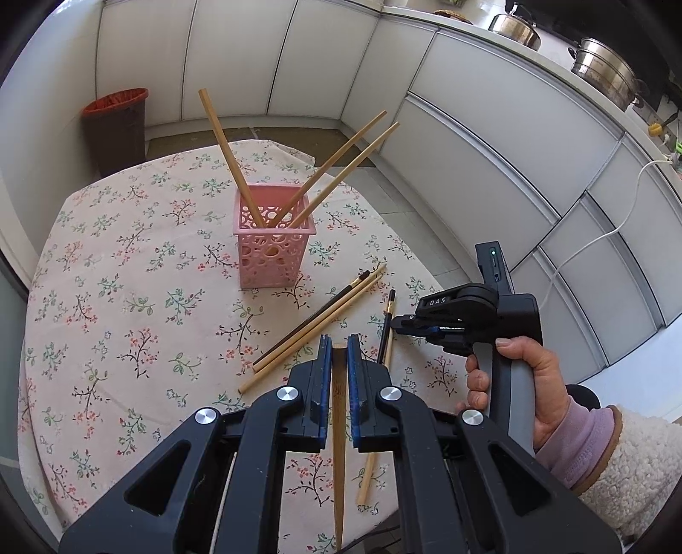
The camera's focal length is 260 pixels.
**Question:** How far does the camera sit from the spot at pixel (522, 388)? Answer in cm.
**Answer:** Depth: 15.9 centimetres.

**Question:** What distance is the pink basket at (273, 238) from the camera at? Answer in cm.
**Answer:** 24.1 centimetres or so.

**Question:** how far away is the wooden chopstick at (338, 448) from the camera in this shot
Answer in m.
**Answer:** Its depth is about 0.131 metres.

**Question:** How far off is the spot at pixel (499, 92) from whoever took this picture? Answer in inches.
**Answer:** Roughly 21.0 inches.

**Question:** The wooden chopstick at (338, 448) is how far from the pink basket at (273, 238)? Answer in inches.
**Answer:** Estimated: 7.3 inches.

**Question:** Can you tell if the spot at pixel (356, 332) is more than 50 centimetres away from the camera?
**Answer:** nope

